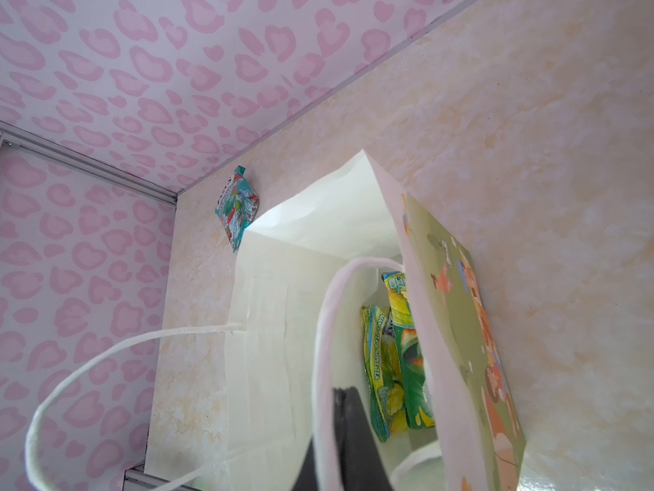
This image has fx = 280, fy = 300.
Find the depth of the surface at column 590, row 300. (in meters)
0.276 m.
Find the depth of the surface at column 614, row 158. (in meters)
0.290 m.
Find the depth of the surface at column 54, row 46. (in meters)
0.525 m.
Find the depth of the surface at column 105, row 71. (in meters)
0.572 m.
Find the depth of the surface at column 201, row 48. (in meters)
0.534 m.
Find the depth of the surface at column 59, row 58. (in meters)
0.545 m.
